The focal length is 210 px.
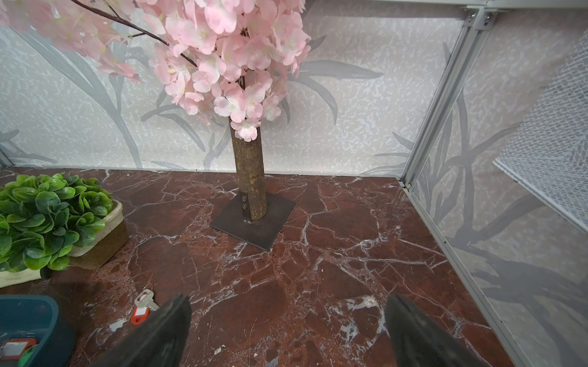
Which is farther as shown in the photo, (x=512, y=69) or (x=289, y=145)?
(x=289, y=145)

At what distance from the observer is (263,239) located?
0.421m

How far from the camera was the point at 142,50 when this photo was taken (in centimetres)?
45.7

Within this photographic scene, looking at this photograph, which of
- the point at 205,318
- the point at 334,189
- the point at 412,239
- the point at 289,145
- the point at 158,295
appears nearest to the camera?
the point at 205,318

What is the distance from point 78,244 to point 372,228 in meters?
0.520

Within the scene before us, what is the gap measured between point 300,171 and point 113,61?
0.462 m

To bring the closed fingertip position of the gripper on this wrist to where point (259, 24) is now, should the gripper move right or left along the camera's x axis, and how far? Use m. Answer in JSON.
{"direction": "left", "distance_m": 0.029}

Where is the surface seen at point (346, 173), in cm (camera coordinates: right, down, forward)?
(18.1, -3.1, 63.4)

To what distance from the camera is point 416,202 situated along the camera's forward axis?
521 millimetres

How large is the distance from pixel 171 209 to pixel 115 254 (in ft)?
0.417

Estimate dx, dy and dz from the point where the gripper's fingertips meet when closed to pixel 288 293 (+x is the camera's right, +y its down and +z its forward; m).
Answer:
(0.001, 0.119, 0.251)

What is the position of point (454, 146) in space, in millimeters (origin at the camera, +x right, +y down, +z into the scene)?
(385, -82, 475)

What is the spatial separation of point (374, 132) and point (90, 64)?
705 millimetres

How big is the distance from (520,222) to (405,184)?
0.915 ft

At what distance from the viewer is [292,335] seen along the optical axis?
0.987 ft

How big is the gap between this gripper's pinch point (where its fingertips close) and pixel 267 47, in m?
0.230

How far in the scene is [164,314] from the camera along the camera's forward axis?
7.8 centimetres

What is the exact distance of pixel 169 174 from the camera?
57.4cm

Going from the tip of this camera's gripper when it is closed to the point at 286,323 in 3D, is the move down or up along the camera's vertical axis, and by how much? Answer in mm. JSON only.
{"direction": "down", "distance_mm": 145}

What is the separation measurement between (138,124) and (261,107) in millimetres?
458

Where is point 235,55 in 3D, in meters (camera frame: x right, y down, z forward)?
(-0.054, -0.126, 0.215)

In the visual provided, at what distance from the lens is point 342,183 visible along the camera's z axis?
1.861ft

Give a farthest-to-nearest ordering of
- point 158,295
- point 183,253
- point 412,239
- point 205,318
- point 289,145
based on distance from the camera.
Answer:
point 289,145 > point 412,239 > point 183,253 > point 158,295 > point 205,318

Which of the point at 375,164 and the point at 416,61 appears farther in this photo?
the point at 375,164

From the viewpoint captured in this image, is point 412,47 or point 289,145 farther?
point 289,145

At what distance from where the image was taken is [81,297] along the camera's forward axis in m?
0.331

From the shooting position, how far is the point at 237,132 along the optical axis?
0.295 meters
